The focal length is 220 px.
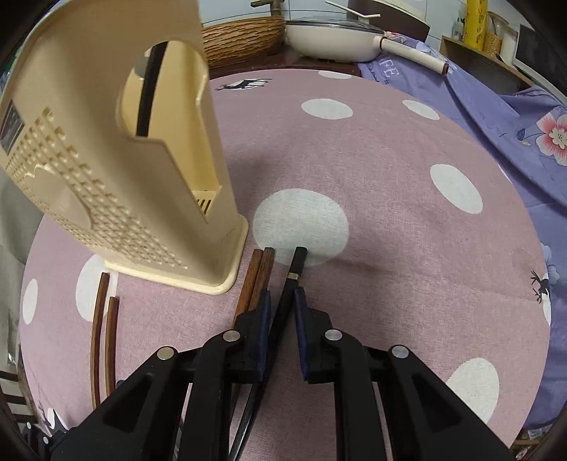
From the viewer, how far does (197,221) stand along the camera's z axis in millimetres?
88

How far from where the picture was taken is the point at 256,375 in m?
0.064

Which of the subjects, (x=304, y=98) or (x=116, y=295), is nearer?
(x=116, y=295)

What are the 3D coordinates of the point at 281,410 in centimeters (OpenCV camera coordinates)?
(-0.1, 9.6, 9.5)

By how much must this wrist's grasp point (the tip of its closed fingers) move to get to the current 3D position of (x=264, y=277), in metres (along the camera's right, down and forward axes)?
(-0.013, -0.013, 0.005)

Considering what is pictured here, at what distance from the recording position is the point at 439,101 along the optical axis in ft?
1.133

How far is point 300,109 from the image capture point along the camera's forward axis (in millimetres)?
256

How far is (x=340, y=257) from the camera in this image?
0.142 meters

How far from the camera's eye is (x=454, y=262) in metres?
0.131

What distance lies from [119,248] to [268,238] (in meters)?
0.100

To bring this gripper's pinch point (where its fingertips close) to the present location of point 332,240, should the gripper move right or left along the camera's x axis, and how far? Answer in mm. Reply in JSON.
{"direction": "right", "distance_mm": 33}

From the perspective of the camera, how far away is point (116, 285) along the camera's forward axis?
5.50 inches

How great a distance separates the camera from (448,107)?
1.111 ft

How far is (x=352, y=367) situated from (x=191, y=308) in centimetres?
10.9

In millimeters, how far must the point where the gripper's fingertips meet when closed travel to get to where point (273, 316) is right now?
13

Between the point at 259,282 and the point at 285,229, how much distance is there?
4.4 centimetres

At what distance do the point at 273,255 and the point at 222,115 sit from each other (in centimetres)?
23.5

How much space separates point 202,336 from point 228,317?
0.021m

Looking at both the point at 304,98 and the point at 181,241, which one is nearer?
the point at 181,241

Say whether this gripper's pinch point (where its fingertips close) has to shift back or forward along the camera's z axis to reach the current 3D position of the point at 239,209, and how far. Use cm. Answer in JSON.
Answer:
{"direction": "forward", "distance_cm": 4.0}

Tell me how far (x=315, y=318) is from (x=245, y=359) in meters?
0.038

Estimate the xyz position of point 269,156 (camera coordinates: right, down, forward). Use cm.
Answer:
(-1.4, -8.1, 20.3)

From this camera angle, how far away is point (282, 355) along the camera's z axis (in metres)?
0.112

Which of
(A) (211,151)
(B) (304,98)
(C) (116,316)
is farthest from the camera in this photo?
(B) (304,98)

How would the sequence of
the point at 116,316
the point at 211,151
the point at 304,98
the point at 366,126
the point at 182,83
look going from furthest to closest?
1. the point at 304,98
2. the point at 366,126
3. the point at 116,316
4. the point at 211,151
5. the point at 182,83

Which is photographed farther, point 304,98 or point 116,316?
point 304,98

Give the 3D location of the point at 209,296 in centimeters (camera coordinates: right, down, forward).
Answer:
(-4.9, 3.8, 13.4)
